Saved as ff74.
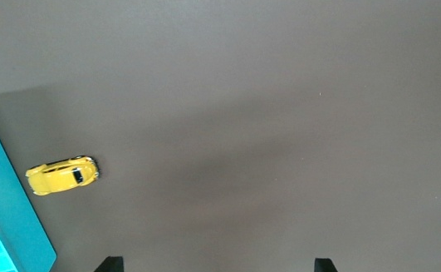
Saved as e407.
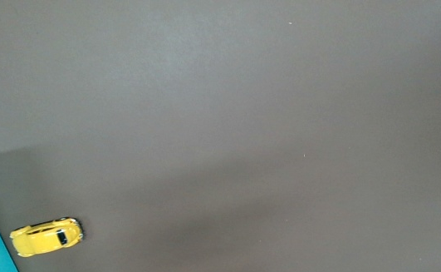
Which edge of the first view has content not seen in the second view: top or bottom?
bottom
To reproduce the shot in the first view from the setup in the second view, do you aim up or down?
down
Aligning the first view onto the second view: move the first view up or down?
down
